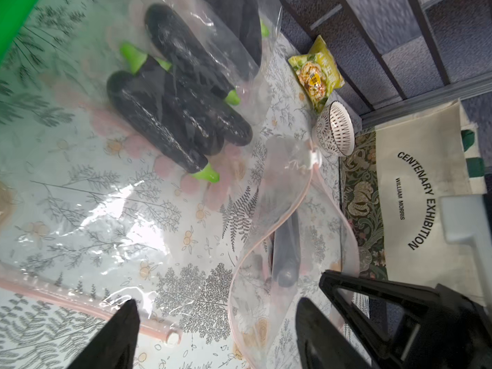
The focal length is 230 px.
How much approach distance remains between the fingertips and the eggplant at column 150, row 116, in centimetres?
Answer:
That'd be 18.7 cm.
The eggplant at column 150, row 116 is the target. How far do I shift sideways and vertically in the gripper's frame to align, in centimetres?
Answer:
It's 6.9 cm left and 2.9 cm up.
